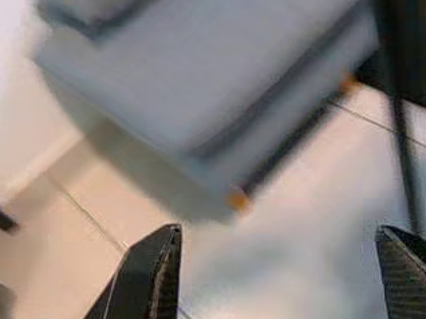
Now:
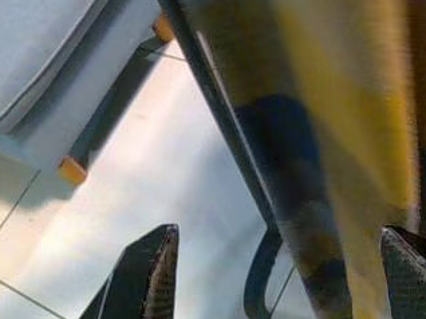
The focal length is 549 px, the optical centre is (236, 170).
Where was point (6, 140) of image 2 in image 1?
[195, 162]
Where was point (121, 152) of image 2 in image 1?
[285, 194]
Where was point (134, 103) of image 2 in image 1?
[307, 152]
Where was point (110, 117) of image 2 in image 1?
[282, 159]
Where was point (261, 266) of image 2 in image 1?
out of view
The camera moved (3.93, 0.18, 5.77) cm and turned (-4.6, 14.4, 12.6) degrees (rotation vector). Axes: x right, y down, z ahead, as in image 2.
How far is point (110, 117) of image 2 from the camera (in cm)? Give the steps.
In image 1: (282, 159)
Lens distortion: small
With the camera's turn undone = (282, 159) rotated by (4.6, -14.4, -12.6) degrees = (135, 120)
Disparity in x = 135 - 110 = 25 px
Pixels from centre = 135 - 236 = -101 px
Depth = (focal length * move right - pixels from centre * move ahead) / disparity = (549 * 3.93 - (-101) * 5.77) / 25 = (2157.57 - (-582.77)) / 25 = 2740.34 / 25 = 109.6 cm
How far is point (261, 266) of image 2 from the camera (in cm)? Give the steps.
In image 1: out of view, so can't triangulate
Depth ~ 69.9 cm
